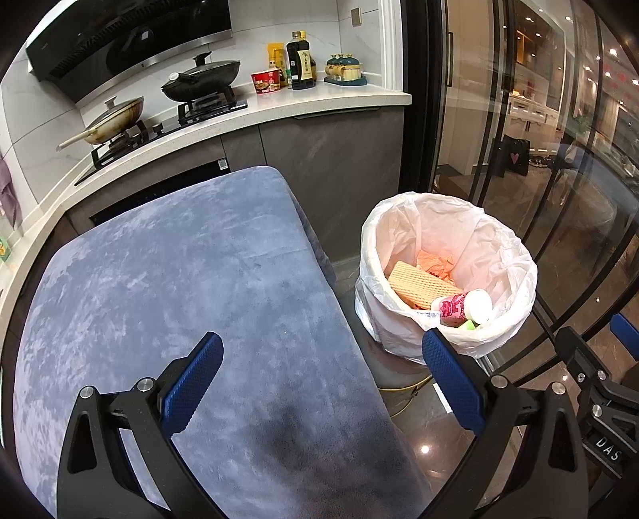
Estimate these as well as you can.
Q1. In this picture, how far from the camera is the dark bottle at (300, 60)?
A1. Close to 0.723 m.

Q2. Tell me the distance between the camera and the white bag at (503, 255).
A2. Somewhere near 0.294 m.

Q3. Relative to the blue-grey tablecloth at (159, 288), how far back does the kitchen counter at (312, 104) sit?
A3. Around 0.359 m deeper.

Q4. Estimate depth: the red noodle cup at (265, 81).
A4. It's 0.822 m away.

